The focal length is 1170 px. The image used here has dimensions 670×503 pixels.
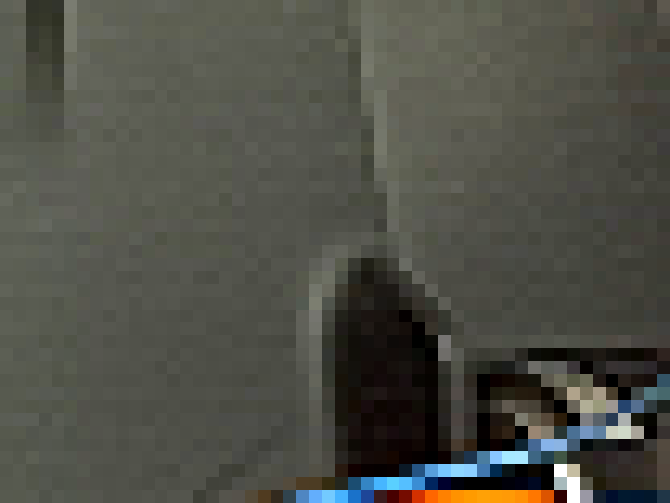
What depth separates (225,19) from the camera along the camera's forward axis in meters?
0.48

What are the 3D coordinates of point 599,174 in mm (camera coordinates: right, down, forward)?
(115, -34, 571)

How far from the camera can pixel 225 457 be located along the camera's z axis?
430 millimetres

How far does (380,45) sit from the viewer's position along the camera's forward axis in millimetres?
546

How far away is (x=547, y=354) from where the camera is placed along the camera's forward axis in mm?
523

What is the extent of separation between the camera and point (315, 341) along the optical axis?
0.46 m

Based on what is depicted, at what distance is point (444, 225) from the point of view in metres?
0.53

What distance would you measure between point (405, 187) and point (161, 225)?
0.410 feet

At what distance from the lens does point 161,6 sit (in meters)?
0.47

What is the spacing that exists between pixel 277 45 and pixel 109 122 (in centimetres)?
7.9

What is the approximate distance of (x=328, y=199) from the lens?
47.9 centimetres

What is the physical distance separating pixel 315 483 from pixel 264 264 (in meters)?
0.09

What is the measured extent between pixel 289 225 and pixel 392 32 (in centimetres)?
12.7

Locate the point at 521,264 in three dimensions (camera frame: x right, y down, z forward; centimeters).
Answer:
(7.8, 0.7, 54.1)

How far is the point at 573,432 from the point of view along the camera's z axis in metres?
0.41

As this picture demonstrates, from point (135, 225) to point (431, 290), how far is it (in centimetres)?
13.8

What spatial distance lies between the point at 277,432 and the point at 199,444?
0.03 metres

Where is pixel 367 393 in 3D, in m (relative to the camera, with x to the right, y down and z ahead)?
(0.011, 0.054, 0.455)
